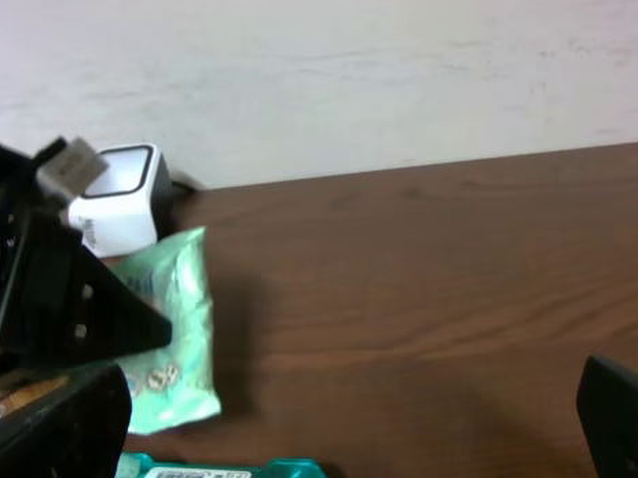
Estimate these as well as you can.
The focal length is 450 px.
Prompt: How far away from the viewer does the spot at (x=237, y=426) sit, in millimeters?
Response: 288

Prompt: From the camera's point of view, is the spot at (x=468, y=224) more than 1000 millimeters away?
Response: no

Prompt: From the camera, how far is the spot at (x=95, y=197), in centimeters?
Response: 48.0

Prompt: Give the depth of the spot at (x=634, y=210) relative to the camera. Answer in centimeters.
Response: 44.0

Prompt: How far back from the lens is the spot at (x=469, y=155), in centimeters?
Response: 59.1

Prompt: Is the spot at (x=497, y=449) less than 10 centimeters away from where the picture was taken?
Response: no

